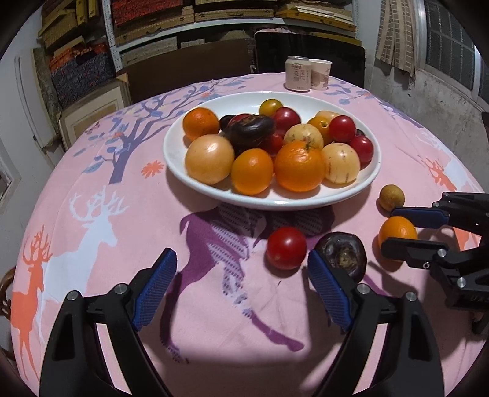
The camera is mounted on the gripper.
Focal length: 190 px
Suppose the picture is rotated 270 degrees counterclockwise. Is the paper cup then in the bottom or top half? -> Bottom.
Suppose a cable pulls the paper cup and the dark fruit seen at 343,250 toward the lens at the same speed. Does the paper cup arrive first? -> No.
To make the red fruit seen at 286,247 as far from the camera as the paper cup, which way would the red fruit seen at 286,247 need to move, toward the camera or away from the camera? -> Away from the camera.
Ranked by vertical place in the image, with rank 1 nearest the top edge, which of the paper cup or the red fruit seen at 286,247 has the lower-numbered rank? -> The paper cup.
